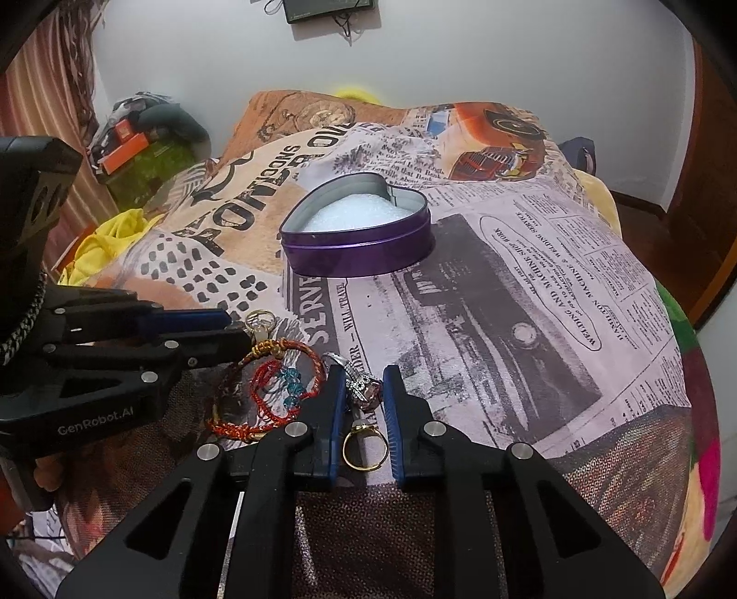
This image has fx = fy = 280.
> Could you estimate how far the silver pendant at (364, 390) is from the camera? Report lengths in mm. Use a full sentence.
From the viewpoint of this photo, the silver pendant at (364, 390) is 120 mm away.
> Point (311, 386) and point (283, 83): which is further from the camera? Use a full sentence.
Between point (311, 386) and point (283, 83), the more distant from the lens is point (283, 83).
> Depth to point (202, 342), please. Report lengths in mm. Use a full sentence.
Relative to the camera, point (202, 342) sits at a depth of 125 mm.
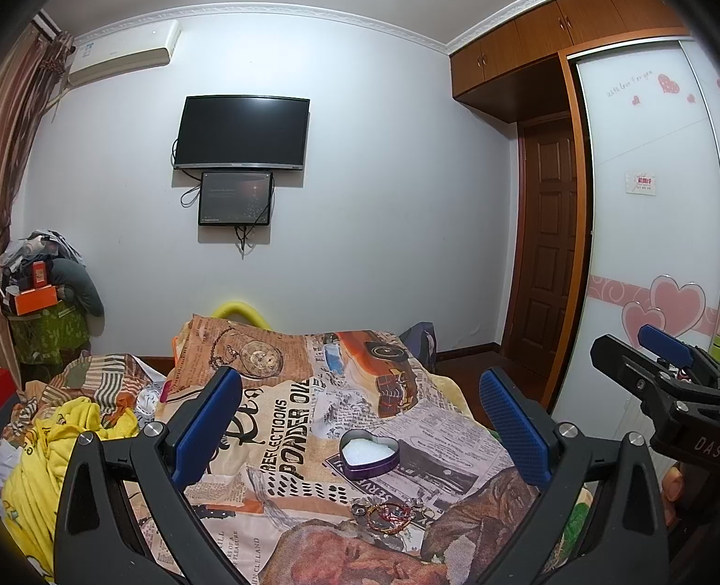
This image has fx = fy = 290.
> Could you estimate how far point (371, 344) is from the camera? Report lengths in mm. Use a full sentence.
From the viewpoint of this photo, point (371, 344) is 977 mm away.
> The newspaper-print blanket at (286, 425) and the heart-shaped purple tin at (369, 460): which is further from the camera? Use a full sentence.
Between the newspaper-print blanket at (286, 425) and the heart-shaped purple tin at (369, 460), the more distant from the lens is the newspaper-print blanket.
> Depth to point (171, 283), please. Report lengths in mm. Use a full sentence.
Relative to the camera, point (171, 283) sits at a depth of 1341 mm.
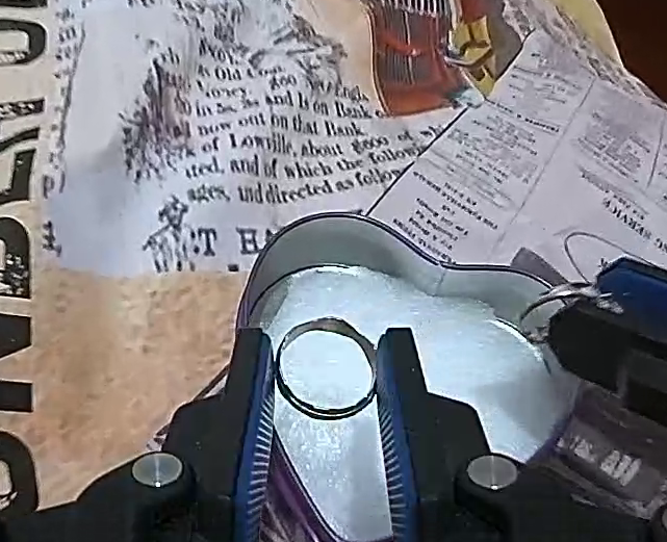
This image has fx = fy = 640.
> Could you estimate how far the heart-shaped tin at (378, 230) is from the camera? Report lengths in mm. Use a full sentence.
From the viewpoint of this photo, the heart-shaped tin at (378, 230) is 191 mm away.
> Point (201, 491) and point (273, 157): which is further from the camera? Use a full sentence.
Between point (201, 491) and point (273, 157), the more distant from the lens is point (273, 157).
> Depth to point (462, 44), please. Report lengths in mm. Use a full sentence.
Relative to the camera, point (462, 44) sits at a depth of 337 mm.
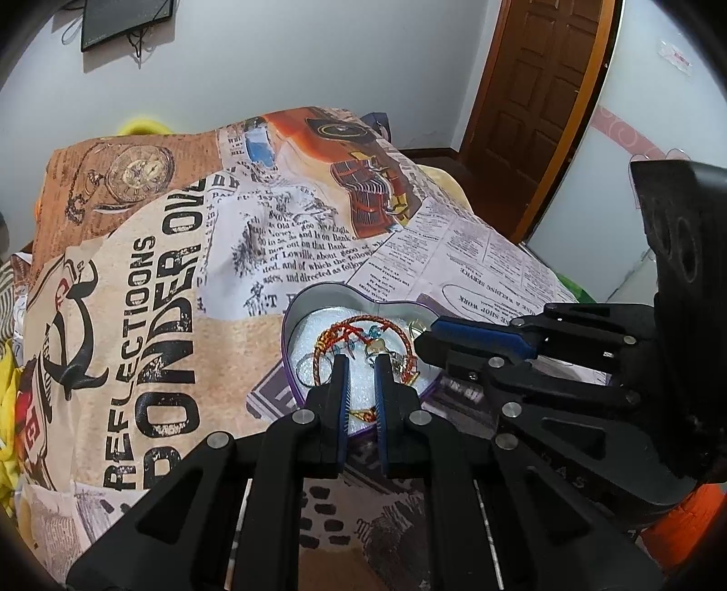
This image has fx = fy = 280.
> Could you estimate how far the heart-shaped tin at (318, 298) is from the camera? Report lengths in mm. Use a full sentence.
From the viewpoint of this photo, the heart-shaped tin at (318, 298) is 176 mm away.
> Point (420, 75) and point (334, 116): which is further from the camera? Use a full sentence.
Between point (420, 75) and point (334, 116), the more distant from the lens is point (420, 75).
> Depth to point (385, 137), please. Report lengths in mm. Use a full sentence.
Relative to the camera, point (385, 137) sits at a depth of 1237 mm.
